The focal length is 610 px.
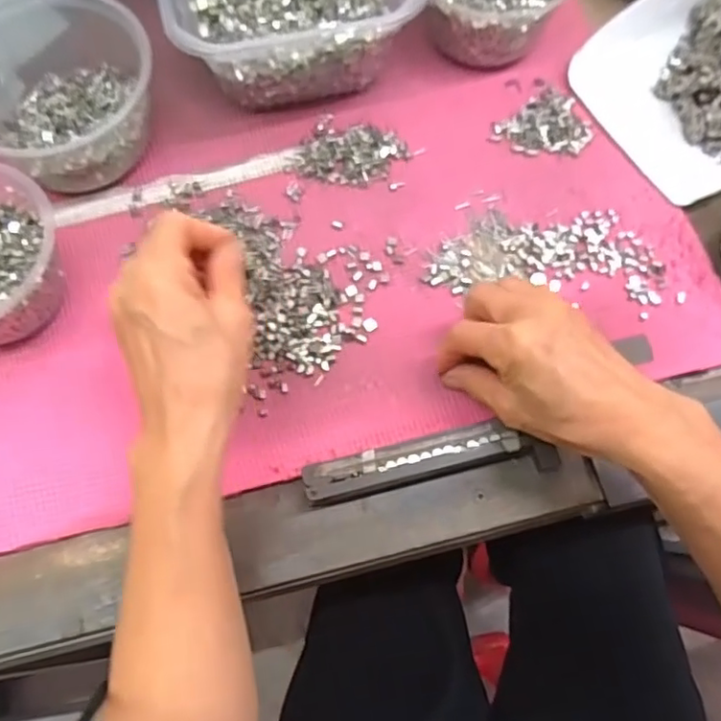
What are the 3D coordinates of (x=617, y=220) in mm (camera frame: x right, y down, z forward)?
(180, -96, 439)

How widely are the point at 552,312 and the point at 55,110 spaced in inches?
15.21

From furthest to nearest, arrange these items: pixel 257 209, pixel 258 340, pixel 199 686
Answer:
1. pixel 257 209
2. pixel 258 340
3. pixel 199 686

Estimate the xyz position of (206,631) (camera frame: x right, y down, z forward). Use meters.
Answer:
(-0.074, 0.131, 0.277)

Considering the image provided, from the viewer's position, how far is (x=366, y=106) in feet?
1.585

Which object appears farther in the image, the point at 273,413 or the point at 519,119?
the point at 519,119

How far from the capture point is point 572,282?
16.56 inches

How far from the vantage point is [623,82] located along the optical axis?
0.489 m

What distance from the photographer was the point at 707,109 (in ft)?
1.521

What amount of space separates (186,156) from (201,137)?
0.061 ft

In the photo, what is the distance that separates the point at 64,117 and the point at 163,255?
230 millimetres

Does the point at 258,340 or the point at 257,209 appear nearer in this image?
the point at 258,340

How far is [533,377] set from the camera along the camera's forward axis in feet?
1.026

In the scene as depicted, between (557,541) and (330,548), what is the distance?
0.266 meters

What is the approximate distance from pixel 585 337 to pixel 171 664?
0.856 ft

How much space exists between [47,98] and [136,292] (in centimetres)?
25.8

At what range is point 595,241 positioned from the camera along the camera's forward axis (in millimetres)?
430

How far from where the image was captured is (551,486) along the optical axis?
379 millimetres

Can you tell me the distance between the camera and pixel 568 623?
520 mm

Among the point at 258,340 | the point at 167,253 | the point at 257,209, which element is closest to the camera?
the point at 167,253

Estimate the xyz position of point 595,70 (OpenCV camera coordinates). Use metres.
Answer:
(0.175, -0.212, 0.481)

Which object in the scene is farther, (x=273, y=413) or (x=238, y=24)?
(x=238, y=24)

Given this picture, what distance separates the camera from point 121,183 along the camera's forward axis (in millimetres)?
461
